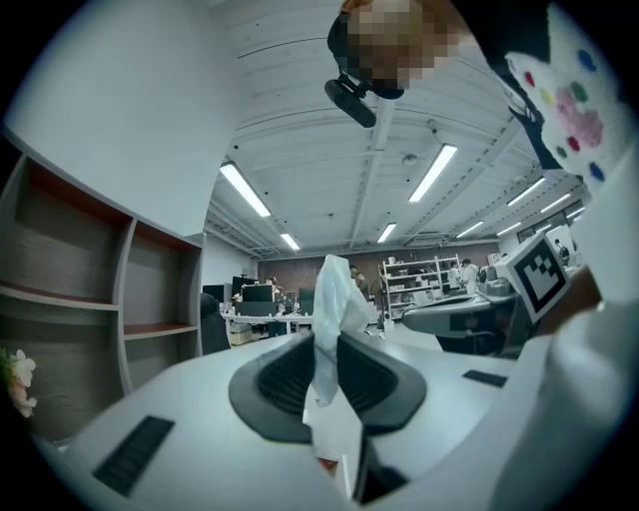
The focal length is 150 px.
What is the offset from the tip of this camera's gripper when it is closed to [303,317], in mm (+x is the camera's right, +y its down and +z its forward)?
(-281, 884, 2115)

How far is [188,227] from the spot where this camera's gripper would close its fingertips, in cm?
70.2

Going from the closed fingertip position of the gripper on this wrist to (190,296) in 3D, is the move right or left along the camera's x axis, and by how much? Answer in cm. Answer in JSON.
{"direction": "left", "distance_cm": 44.7}

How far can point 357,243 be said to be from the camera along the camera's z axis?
179.21 inches

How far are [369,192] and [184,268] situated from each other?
2635 millimetres

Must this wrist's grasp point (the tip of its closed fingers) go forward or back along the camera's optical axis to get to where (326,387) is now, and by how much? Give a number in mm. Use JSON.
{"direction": "back", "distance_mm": 21}

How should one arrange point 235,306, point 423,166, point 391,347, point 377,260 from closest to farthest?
1. point 391,347
2. point 423,166
3. point 235,306
4. point 377,260

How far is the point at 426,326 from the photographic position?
142mm

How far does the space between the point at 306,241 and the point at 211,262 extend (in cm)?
269.9

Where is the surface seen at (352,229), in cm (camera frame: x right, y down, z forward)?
(89.1, -78.3, 408.3)

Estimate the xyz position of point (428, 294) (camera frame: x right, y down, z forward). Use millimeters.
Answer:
(3375, 1180, 4062)

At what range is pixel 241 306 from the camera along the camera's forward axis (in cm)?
241.9

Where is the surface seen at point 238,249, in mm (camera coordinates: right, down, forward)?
(-2619, -262, 4434)

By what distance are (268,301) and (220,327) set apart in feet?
4.92

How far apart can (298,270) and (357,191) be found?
301.9cm

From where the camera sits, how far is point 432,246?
4.48 m

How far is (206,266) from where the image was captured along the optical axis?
3.13 metres

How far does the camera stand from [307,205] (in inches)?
118.13

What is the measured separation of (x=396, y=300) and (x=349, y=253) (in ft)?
6.89

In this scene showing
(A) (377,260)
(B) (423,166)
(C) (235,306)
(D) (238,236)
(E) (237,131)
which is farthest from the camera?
(A) (377,260)

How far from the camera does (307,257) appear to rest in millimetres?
4807

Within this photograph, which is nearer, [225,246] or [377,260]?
[225,246]

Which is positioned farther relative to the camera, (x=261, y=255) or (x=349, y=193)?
(x=261, y=255)

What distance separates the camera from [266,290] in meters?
2.48

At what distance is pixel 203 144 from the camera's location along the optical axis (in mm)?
533

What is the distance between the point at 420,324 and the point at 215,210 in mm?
3416

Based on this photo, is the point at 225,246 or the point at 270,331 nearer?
the point at 270,331
